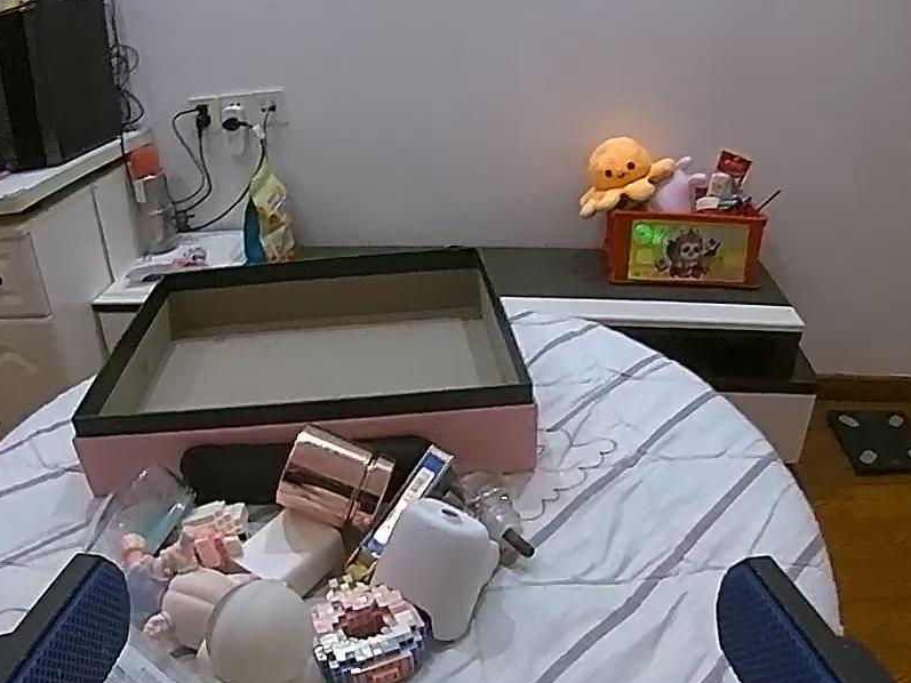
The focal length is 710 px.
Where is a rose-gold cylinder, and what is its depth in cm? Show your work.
Location: (333, 480)
Endpoints: (287, 462), (384, 501)
Apparent size = sqrt((384 - 287)**2 + (501 - 462)**2) = 105 px
Actual size ~ 5.2 cm
Distance from the camera = focal length * actual size / apparent size = 710 * 5.2 / 105 = 35.2 cm
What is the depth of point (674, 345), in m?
1.310
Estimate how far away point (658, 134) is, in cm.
144.8
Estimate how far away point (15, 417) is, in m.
1.409
